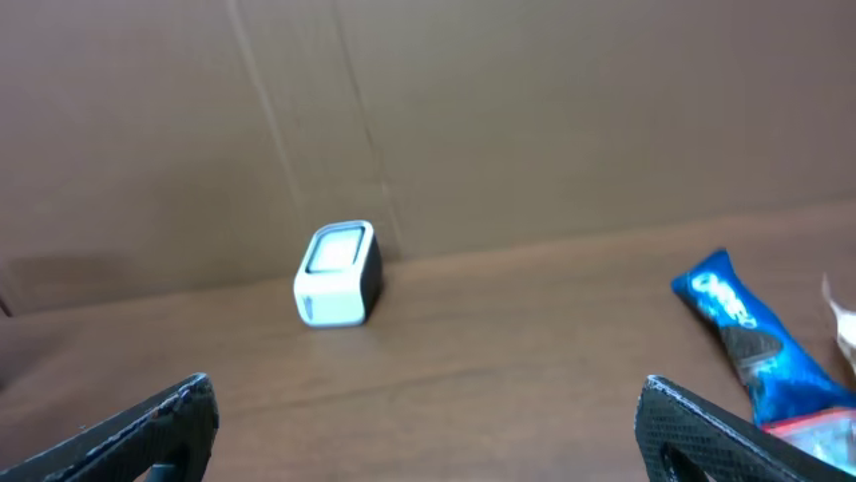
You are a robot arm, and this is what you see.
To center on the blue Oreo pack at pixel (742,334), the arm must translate right.
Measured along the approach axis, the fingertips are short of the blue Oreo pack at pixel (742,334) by 198 millimeters.
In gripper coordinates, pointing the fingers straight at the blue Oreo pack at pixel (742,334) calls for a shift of 242 millimeters to the right and 131 millimeters down.
